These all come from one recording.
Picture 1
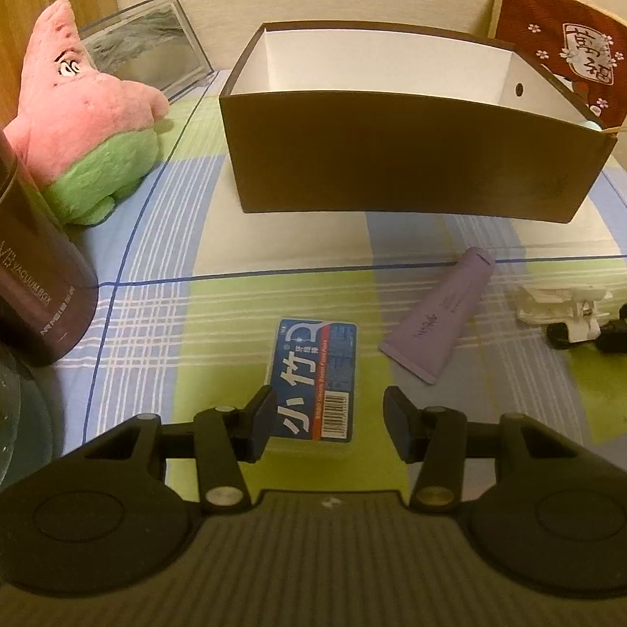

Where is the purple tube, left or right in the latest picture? right
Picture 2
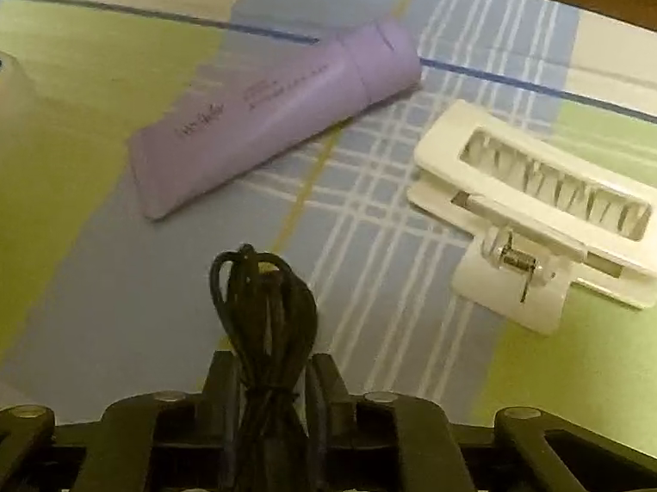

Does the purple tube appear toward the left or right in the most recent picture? left
